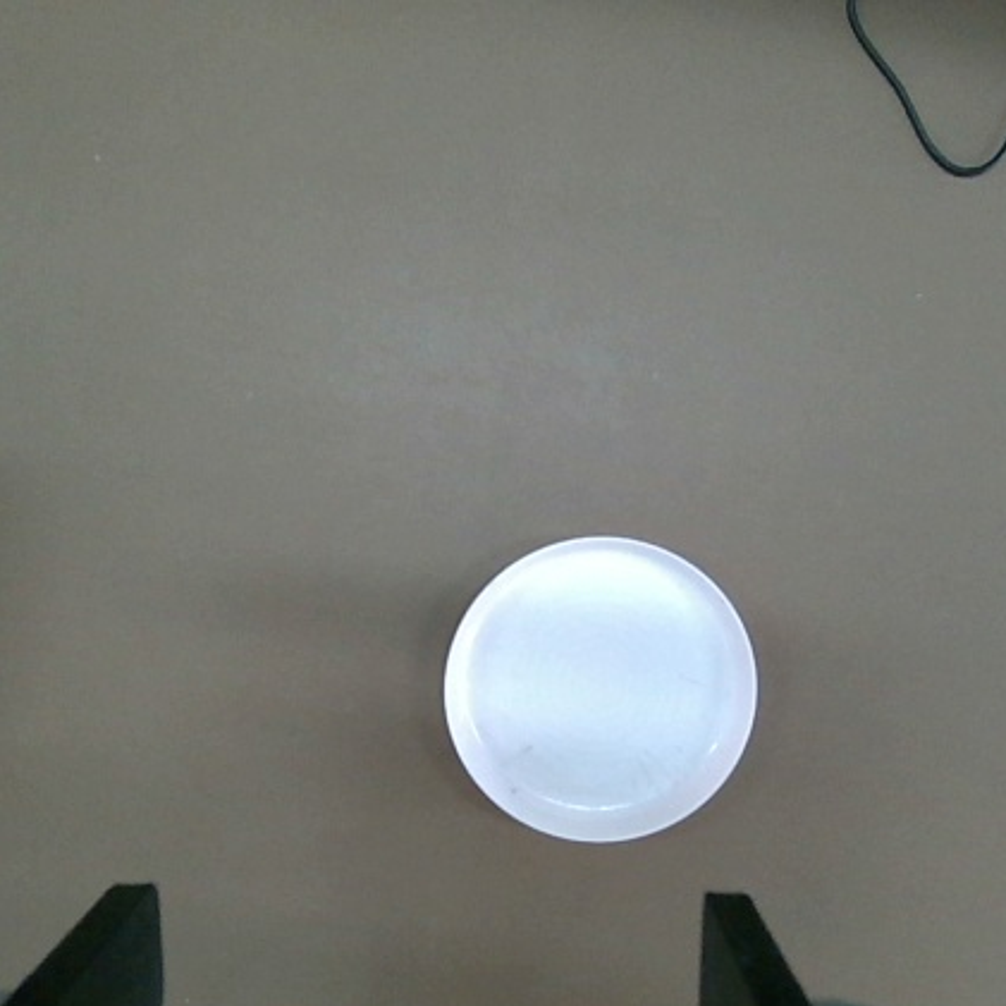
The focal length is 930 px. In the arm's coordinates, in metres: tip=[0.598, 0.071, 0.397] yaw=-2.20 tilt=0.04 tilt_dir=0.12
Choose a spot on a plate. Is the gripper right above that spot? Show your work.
Plate: pixel (603, 686)
Spot straight below the gripper: (494, 619)
Error right in the image ~ 0.066 m
Error up in the image ~ -0.043 m
Image right, in the arm's axes = (cos(yaw), sin(yaw)) = (cos(-2.20), sin(-2.20)) = (-0.589, -0.808)
Image up, in the arm's axes = (-sin(yaw), cos(yaw)) = (0.808, -0.589)
Move = error right * image right + error up * image up = 0.066 * (-0.589, -0.808) + (-0.043) * (0.808, -0.589) = (-0.074, -0.028) m
Goal = tip + move = (0.598, 0.071) + (-0.074, -0.028) = (0.524, 0.043) m
Length of the move = sqrt((-0.074)**2 + (-0.028)**2) = 0.079 m
Lined up (within 0.02 m)? 0.079 >= 0.02, so no
